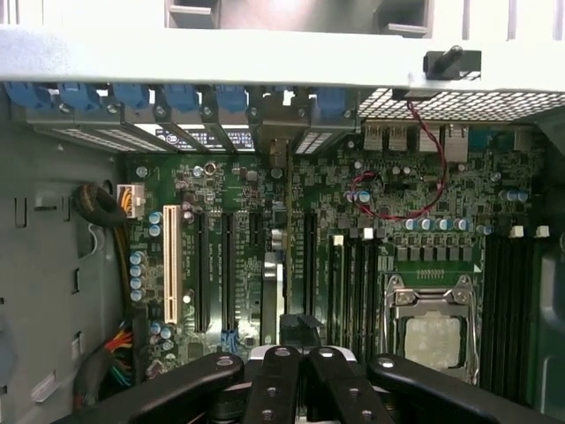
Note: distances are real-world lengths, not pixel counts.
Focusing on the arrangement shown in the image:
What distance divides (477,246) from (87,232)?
0.28 metres

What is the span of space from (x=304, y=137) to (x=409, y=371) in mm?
119

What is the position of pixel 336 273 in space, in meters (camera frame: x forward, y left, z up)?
(0.264, -0.042, -0.043)

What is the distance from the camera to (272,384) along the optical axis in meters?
0.09

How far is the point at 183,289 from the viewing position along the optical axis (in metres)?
0.26

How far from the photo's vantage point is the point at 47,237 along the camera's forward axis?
0.18m

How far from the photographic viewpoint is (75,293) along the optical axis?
7.98 inches

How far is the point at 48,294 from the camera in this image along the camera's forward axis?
178 mm

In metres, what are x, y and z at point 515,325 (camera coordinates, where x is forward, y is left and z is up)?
(0.275, -0.187, -0.087)

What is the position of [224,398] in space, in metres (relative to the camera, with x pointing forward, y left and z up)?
(0.092, 0.015, -0.049)

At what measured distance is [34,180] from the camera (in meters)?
0.17

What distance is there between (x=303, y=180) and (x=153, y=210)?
115mm

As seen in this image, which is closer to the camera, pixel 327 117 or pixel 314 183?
pixel 327 117

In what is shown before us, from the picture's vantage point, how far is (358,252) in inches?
10.38

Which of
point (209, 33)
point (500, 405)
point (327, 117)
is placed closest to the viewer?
point (500, 405)

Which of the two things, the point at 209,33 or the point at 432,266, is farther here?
the point at 432,266

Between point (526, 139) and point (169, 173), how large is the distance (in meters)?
0.26

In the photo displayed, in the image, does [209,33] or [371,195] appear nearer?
[209,33]

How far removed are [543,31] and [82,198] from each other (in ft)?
1.23

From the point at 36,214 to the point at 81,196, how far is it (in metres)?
0.03

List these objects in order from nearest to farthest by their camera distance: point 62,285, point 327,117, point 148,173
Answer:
point 327,117 < point 62,285 < point 148,173

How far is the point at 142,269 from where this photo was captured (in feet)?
0.84

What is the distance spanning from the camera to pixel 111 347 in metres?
0.22
